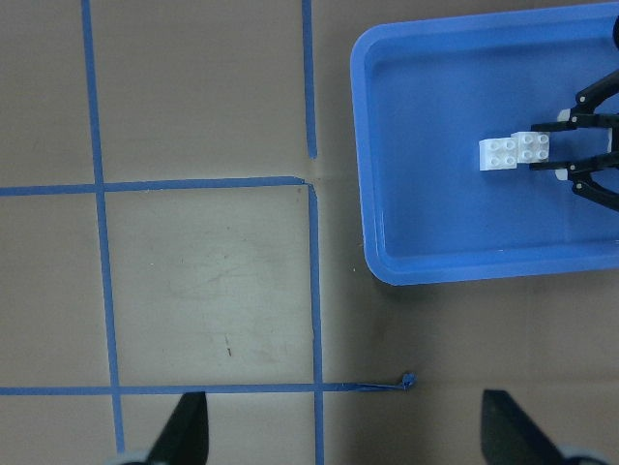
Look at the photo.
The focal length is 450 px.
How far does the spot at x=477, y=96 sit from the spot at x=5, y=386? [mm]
~639 millimeters
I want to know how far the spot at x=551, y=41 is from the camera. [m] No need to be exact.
~0.47 meters
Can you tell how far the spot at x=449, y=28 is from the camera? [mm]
~441 millimeters
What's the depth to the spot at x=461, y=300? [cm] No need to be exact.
~50 centimeters
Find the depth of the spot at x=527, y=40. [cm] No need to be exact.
~46 centimeters
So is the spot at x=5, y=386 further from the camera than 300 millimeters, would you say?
yes
